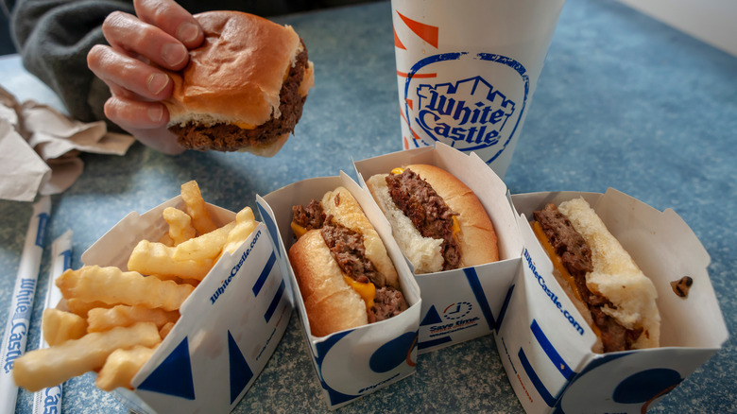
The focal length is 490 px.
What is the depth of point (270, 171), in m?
0.298
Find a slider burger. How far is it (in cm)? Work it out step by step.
Location: (598, 276)
Opposite edges: (549, 204), (647, 346)
Apparent size = sqrt((647 - 549)^2 + (346 - 204)^2) = 173 px
Physical size ≈ 6.3 cm
Distance from the camera = focal length * physical size / apparent size = 490 * 6.3 / 173 = 17.8 cm
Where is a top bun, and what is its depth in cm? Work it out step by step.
Location: (233, 71)
Opposite edges: (169, 125), (288, 25)
Apparent size = sqrt((288 - 169)^2 + (125 - 25)^2) = 155 px
Physical size ≈ 6.7 cm
Distance from the camera = focal length * physical size / apparent size = 490 * 6.7 / 155 = 21.2 cm
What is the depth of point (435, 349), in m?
0.211
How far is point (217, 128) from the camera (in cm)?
22.6
